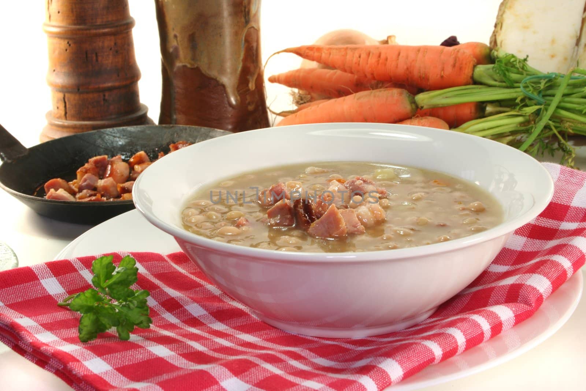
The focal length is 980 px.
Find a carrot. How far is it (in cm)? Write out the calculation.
Location: (397, 64)
Edges: (279, 51), (472, 71)
Size in pixels = √((472 − 279)² + (71 − 51)²) = 194 px
Actual size ≈ 18.4 cm
Depth = focal length × actual size ÷ size in pixels = 980 × 18.4 ÷ 194 = 92.9 cm
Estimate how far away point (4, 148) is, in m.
0.745
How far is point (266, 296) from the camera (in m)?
0.489
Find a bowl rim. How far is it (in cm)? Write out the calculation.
Location: (361, 254)
Edges: (150, 222), (548, 202)
Size in pixels = √((548 − 150)² + (222 − 202)²) = 399 px
Actual size ≈ 18.8 cm
Depth = focal length × actual size ÷ size in pixels = 980 × 18.8 ÷ 399 = 46.2 cm
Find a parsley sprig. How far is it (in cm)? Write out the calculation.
Location: (110, 301)
Edges: (85, 342), (133, 258)
Size in pixels = √((133 − 85)² + (342 − 258)²) = 97 px
Actual size ≈ 5.0 cm
Depth = focal length × actual size ÷ size in pixels = 980 × 5.0 ÷ 97 = 50.5 cm
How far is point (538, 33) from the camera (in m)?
0.921
